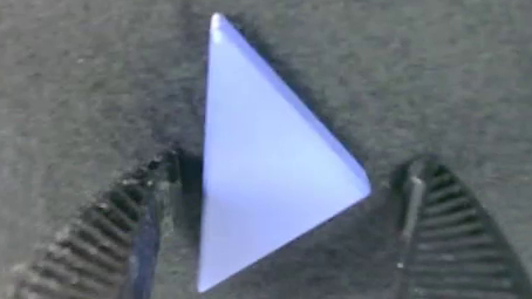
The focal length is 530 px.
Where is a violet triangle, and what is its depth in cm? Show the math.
Pixel: (267, 151)
Endpoints: (203, 152), (355, 159)
Size in pixels = sqrt((355 - 203)**2 + (159 - 152)**2) = 152 px
True size ~ 3.2 cm
Depth = focal length * true size / size in pixels = 530 * 3.2 / 152 = 11.2 cm
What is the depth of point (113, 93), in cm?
11.1
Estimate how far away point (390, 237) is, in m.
0.125
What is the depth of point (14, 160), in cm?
12.0
